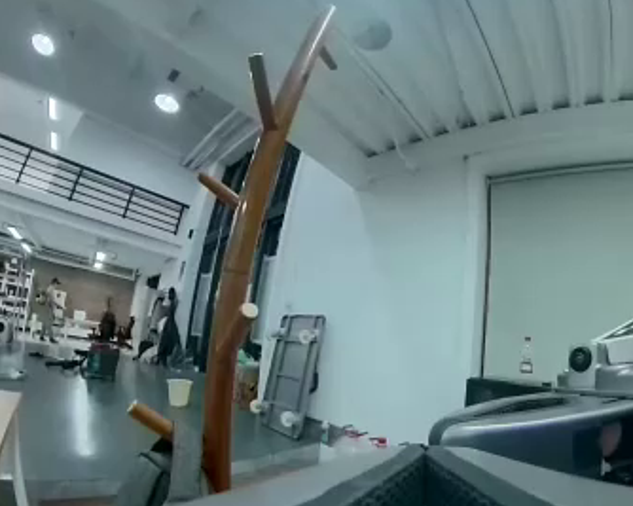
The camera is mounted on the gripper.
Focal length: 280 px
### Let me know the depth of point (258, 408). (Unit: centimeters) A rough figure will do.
265 centimeters

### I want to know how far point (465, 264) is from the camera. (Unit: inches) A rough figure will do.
70 inches

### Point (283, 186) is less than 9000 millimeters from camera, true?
Yes

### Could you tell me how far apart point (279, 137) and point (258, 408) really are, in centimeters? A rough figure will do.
283 centimeters

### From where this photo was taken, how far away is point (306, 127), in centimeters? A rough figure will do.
228 centimeters

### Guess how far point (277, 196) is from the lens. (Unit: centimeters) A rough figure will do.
454 centimeters

